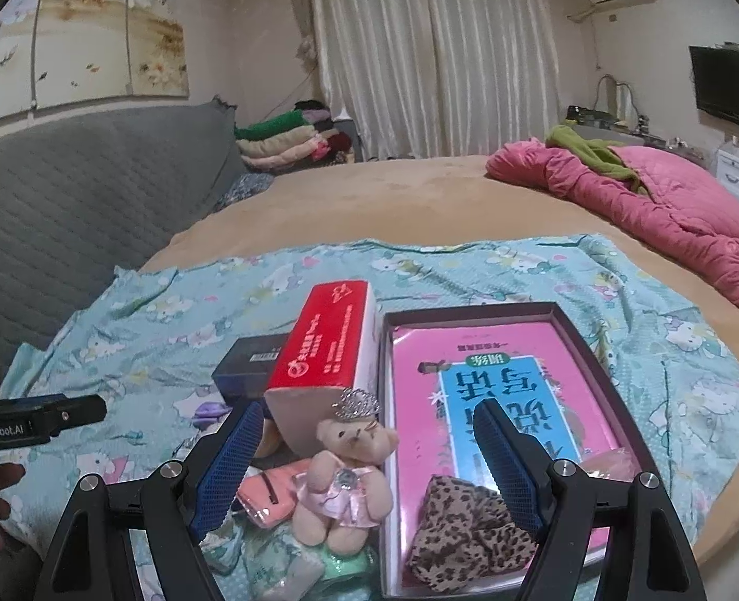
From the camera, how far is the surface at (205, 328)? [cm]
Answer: I'd say 46.5 cm.
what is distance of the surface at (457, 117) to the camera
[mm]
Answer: 2463 mm from the camera.
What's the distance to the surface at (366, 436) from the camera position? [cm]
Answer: Around 19.7 cm.
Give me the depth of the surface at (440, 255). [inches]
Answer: Roughly 22.9 in from the viewpoint.
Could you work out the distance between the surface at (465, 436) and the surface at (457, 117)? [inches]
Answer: It's about 114.4 in.
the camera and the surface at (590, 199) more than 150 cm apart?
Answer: no
